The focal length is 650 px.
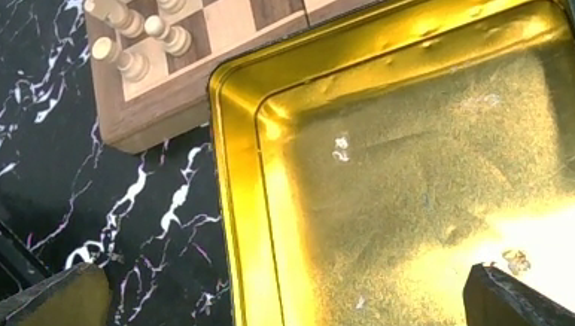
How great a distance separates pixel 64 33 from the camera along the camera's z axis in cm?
46.4

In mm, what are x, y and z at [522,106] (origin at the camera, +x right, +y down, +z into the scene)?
(110, -26, 300)

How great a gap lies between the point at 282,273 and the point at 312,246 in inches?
0.82

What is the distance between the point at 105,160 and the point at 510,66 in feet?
0.83

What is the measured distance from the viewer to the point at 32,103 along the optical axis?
462 mm

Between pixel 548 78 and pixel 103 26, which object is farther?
pixel 103 26

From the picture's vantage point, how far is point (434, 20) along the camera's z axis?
0.30m

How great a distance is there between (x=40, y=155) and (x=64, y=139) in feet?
0.07

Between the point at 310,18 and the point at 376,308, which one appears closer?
the point at 376,308

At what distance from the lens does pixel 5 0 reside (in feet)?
1.65

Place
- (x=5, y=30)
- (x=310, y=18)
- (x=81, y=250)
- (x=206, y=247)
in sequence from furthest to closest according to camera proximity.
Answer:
(x=5, y=30) > (x=81, y=250) > (x=206, y=247) > (x=310, y=18)

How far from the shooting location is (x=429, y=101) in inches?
12.65

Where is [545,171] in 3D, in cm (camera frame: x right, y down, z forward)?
(11.7, 0.4, 28.7)

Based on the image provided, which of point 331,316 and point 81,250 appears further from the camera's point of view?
point 81,250

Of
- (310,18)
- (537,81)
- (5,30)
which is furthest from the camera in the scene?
(5,30)

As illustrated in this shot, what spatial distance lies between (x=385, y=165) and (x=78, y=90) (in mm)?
230

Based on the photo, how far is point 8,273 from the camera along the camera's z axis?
1.407 ft

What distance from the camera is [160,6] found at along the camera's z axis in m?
0.39

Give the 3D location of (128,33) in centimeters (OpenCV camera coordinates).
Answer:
(-9.3, -7.6, 39.1)

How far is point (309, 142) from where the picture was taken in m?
0.35

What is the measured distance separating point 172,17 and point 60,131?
0.12 metres

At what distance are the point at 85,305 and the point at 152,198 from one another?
0.846 ft

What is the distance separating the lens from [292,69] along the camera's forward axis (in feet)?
1.10
